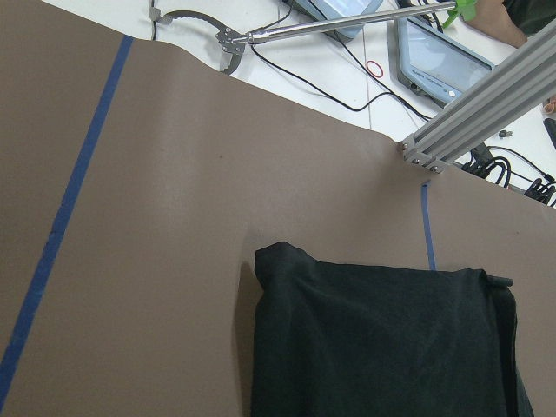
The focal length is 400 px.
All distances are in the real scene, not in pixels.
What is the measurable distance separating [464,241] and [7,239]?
0.509 meters

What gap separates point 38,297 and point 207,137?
215 mm

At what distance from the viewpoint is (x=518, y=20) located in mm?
1172

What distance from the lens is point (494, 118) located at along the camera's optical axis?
46.7cm

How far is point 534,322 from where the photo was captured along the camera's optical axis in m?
0.534

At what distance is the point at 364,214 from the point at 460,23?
2.923 ft

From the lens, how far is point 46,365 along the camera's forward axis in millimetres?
278

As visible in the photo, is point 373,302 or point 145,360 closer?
point 145,360

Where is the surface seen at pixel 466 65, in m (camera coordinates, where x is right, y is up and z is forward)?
(0.443, 0.342, 0.949)

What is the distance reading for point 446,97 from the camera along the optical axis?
2.738 feet

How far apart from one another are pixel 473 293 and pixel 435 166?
17.3 centimetres

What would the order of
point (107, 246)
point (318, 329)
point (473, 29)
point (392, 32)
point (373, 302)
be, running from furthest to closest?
point (473, 29) > point (392, 32) > point (373, 302) > point (318, 329) > point (107, 246)

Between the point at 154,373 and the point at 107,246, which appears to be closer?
the point at 154,373

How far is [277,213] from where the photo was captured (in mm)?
424

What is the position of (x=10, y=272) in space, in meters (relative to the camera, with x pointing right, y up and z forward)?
(-0.194, -0.045, 0.292)

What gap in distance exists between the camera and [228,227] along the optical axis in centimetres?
39.0

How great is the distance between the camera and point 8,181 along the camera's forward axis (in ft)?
1.042

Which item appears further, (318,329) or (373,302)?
(373,302)

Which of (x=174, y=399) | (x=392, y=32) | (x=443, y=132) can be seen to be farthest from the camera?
(x=392, y=32)

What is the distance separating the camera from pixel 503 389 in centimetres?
45.0

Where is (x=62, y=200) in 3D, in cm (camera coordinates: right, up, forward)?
(-17.7, 0.9, 33.0)

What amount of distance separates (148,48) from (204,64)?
0.063m

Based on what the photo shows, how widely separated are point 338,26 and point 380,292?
1.711ft
